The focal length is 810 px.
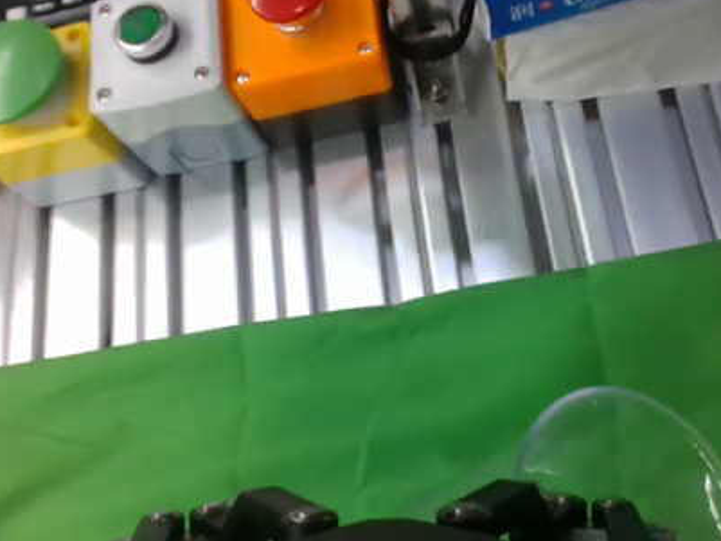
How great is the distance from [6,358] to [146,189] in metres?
0.119

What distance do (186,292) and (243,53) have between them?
13.0 centimetres

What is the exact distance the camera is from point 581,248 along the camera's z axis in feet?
1.322

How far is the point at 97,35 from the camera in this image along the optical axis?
42.7 centimetres

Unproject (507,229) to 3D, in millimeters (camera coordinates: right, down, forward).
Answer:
(76, -21, 414)

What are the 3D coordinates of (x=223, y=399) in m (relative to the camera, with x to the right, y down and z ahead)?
(-0.069, 0.065, 0.413)

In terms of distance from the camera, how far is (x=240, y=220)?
455 mm

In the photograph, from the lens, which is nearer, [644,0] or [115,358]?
[644,0]

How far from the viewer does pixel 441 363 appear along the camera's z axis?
392 mm

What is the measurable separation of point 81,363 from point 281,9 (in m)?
0.209

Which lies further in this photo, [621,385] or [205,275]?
[205,275]

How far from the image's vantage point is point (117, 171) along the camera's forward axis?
17.91 inches

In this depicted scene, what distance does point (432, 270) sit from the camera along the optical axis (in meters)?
0.416

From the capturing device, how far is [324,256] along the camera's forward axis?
433 mm

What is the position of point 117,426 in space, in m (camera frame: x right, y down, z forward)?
(-0.123, 0.079, 0.420)

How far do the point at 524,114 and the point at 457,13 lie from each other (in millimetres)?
64

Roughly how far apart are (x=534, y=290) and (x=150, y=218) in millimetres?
221

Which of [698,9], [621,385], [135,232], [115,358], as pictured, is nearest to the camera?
[621,385]

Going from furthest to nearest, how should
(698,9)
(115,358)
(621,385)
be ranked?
(115,358), (698,9), (621,385)

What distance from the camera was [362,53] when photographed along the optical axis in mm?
400

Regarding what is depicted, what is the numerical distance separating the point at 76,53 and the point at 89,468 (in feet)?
0.700

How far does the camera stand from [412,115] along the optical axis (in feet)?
1.482
